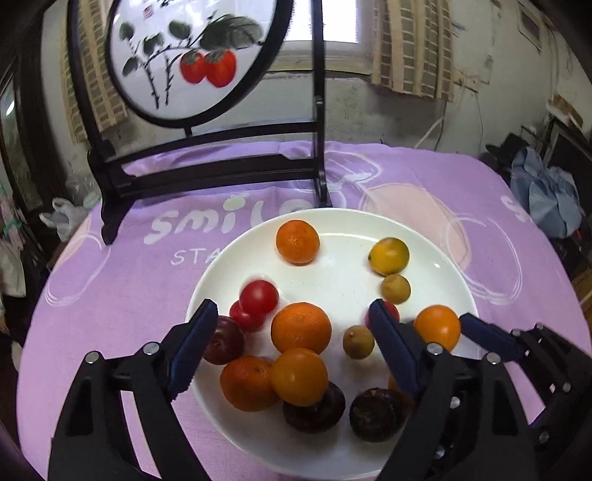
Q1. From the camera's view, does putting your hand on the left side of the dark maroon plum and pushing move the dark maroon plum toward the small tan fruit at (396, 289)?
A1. yes

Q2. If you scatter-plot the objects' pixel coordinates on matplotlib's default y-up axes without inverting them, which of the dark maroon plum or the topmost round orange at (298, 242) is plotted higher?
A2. the dark maroon plum

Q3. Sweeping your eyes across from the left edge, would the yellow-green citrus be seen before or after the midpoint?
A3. after

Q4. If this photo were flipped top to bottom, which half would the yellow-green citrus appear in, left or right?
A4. right

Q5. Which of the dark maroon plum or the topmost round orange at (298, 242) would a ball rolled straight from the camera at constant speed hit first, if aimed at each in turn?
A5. the dark maroon plum

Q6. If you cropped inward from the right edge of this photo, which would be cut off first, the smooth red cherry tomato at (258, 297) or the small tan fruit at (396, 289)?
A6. the small tan fruit

